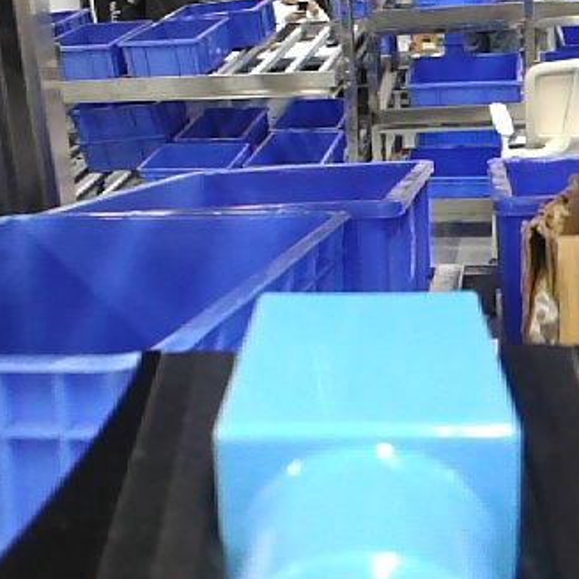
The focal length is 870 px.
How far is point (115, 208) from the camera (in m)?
0.973
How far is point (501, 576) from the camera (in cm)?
8.5
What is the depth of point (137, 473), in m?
0.086
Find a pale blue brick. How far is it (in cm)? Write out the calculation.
Position in the image: (367, 399)
Endpoints: (216, 460), (521, 460)
Span in pixels = 521 - 216 = 305 px
True span ~ 3.0 cm
Distance = focal length * true span / span in pixels = 870 * 3.0 / 305 = 8.6 cm
